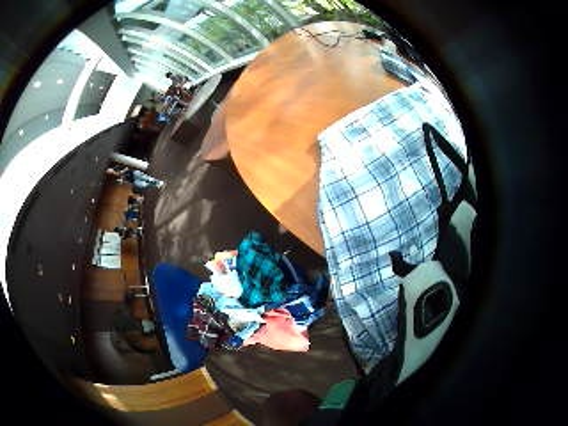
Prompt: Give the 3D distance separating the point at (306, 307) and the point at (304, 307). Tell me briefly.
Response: Around 7 mm.

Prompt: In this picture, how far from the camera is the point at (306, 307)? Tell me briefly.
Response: Depth: 399 mm.

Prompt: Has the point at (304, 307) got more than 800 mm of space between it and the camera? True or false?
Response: False

